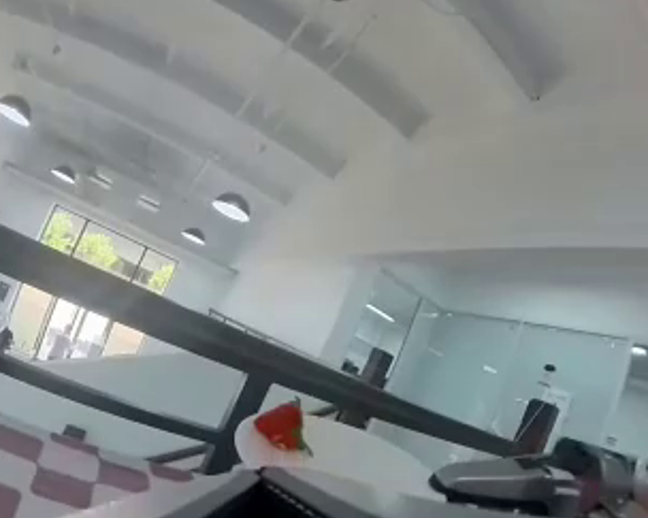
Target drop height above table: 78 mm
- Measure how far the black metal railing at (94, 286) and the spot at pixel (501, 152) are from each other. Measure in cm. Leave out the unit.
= 323
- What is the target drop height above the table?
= The target drop height above the table is 78 mm.
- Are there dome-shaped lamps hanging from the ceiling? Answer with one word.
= Yes
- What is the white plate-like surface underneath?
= The white plate-like surface is under a red object with a green part.
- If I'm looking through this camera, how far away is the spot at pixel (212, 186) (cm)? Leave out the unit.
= 617
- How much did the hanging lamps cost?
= The photo can't show what the hanging lamps cost, so I can't tell.
